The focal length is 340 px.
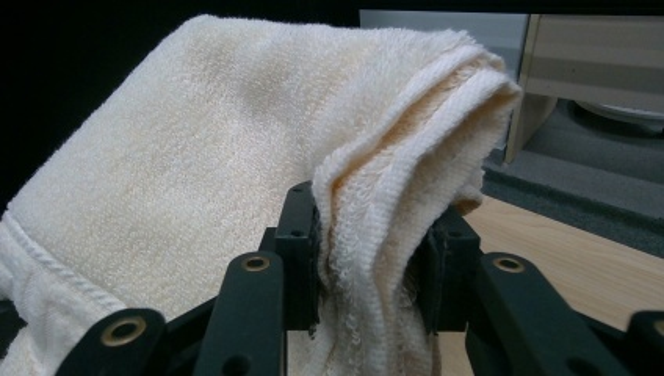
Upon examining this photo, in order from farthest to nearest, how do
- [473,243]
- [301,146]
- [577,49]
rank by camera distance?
[577,49], [301,146], [473,243]

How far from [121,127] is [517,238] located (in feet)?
1.353

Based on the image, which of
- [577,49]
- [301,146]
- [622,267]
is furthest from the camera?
[577,49]

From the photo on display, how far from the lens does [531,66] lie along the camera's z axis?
118.4 cm

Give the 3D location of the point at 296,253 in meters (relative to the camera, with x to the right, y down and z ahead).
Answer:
(-0.007, 0.014, 0.074)

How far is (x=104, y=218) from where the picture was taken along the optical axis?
0.364 ft

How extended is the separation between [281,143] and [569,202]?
145.5 centimetres

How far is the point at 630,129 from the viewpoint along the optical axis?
149.2 cm

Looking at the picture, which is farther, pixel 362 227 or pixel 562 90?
pixel 562 90

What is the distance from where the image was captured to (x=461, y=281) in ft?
0.246

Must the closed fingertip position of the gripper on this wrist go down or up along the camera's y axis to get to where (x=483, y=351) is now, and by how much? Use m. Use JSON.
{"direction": "down", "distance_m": 0.025}

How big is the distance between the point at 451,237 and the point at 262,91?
0.240ft

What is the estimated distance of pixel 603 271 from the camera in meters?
0.350

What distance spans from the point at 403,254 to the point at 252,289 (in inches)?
1.33

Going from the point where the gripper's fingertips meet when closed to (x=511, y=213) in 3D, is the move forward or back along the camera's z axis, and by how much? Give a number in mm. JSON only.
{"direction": "forward", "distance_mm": 320}

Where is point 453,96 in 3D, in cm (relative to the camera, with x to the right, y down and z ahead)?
(2.7, -2.0, 7.5)

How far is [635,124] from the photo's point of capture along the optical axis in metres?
1.512

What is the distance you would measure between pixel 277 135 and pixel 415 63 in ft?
0.149

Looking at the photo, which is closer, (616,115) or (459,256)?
(459,256)

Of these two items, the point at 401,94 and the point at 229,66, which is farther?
the point at 229,66

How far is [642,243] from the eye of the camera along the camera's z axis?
3.592ft

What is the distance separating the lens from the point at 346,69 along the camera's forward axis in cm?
9.1

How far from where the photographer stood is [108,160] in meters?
0.123

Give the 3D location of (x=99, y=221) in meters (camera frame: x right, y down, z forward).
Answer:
(-0.076, 0.011, 0.111)

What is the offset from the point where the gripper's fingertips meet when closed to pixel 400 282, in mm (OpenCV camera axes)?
(7, 15, -35)

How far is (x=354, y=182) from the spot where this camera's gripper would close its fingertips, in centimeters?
3.6

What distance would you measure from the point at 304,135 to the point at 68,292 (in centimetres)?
8.9
